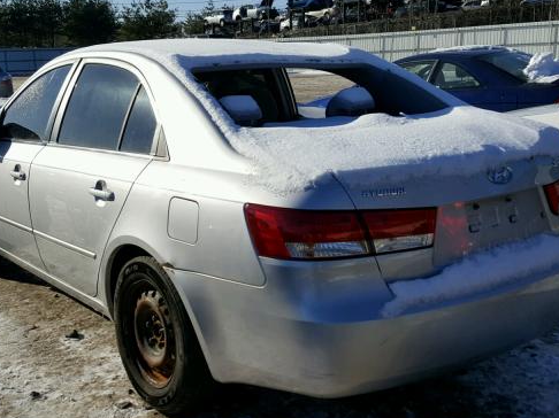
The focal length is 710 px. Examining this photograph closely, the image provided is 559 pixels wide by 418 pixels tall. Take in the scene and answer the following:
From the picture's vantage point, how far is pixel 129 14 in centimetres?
6333

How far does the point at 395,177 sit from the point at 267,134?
24.9 inches

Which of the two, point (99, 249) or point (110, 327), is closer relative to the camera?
point (99, 249)

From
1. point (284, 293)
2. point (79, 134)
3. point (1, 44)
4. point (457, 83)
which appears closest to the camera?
point (284, 293)

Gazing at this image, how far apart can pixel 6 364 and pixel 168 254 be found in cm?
153

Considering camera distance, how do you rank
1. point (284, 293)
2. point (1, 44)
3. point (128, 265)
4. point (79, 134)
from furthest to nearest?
point (1, 44)
point (79, 134)
point (128, 265)
point (284, 293)

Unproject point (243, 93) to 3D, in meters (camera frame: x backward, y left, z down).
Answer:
(-3.96, 0.20, -0.64)

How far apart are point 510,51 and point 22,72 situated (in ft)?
134

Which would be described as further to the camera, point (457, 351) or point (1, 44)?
point (1, 44)

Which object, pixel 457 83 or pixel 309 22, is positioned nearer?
pixel 457 83

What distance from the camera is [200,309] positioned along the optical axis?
274 centimetres

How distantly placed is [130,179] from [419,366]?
150 centimetres

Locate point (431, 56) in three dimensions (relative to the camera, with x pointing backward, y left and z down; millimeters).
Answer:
(-9236, -1954, -1954)

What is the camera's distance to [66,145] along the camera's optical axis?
3860 mm

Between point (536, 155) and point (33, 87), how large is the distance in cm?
307

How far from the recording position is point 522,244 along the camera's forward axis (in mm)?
2875

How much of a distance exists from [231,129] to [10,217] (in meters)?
2.08

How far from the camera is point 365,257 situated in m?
2.47

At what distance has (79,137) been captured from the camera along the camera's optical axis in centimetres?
379

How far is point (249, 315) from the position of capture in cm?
257

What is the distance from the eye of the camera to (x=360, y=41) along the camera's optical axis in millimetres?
33951

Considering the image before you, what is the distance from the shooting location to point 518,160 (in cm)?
289

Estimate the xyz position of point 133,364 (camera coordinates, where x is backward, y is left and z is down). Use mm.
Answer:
(-3291, 682, 730)
